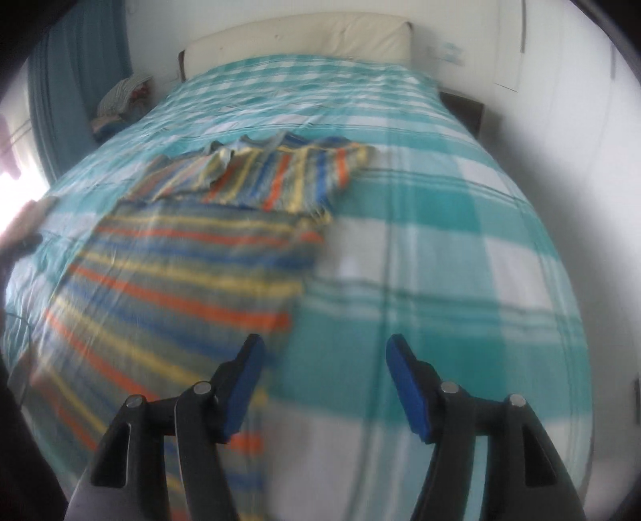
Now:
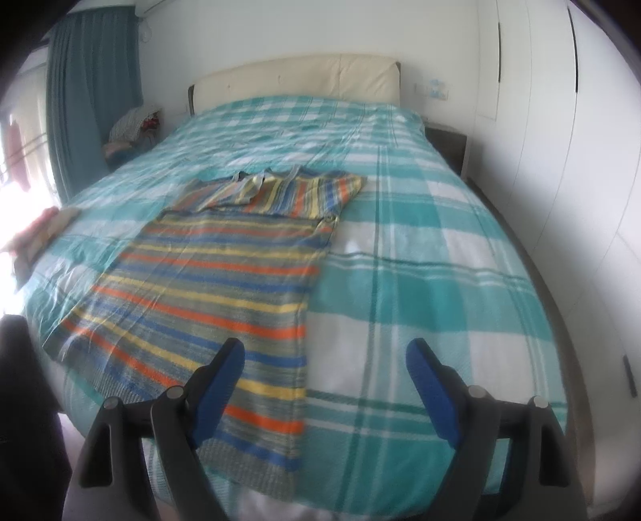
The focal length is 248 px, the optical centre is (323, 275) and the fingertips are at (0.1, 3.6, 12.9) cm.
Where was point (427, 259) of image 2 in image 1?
[465, 293]
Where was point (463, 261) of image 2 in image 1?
[513, 297]
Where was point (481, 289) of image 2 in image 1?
[535, 349]
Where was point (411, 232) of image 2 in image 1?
[441, 241]
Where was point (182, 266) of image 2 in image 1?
[117, 296]
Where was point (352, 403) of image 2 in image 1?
out of view
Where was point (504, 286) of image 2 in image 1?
[559, 340]
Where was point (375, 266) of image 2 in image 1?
[384, 310]
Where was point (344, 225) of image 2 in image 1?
[339, 224]
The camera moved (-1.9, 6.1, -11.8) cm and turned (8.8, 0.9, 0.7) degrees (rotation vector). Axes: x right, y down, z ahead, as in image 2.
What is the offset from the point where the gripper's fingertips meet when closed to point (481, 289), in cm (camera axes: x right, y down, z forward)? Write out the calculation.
Match in image 1: (535, 349)
Lens distortion: too large to triangulate
Estimated depth ≈ 24.8 cm
Right of the camera ≈ 18.6 cm
Down from the camera ≈ 1.6 cm
From the fingertips = (right, down, depth) - fingertips = (18.6, 1.6, 24.8) - (0.1, 3.6, 12.9) = (18.5, -2.0, 11.9) cm
Would closing now pinch that exact spot? no
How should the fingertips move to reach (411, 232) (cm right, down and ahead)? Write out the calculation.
Match in image 1: (441, 241)
Lens distortion: small
Corrected for the turn = (441, 241) rotated by (-8.8, -0.9, -0.7) degrees = (435, 278)
Shift in y = 278 - 232 = 46 px
Pixels from centre = 278 - 275 = 3 px
Depth = (focal length * move down - pixels from centre * move ahead) / shift = (248 * 6.1 - 3 * (-11.8)) / 46 = (1512.8 - (-35.4)) / 46 = 1548.2 / 46 = 33.7 cm
Right of the camera ≈ 12.7 cm
Down from the camera ≈ -6.2 cm
From the fingertips = (right, down, depth) - fingertips = (12.7, -6.2, 33.7) - (0.1, 3.6, 12.9) = (12.6, -9.8, 20.8) cm
Would closing now pinch that exact spot? no
